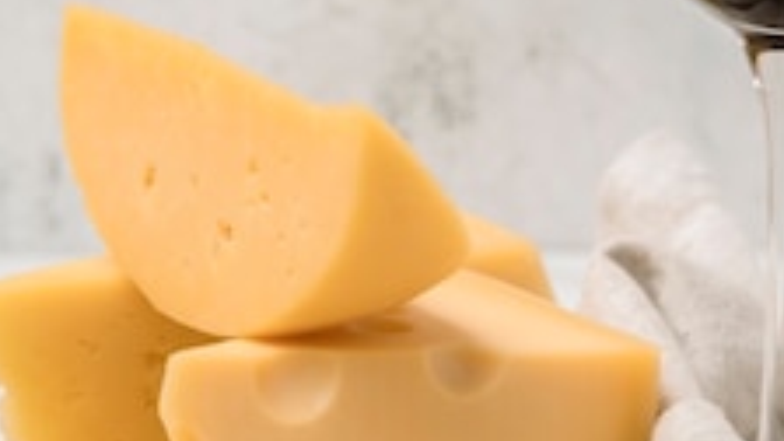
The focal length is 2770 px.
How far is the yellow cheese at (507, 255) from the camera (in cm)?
94.6
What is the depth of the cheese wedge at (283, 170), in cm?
85.4
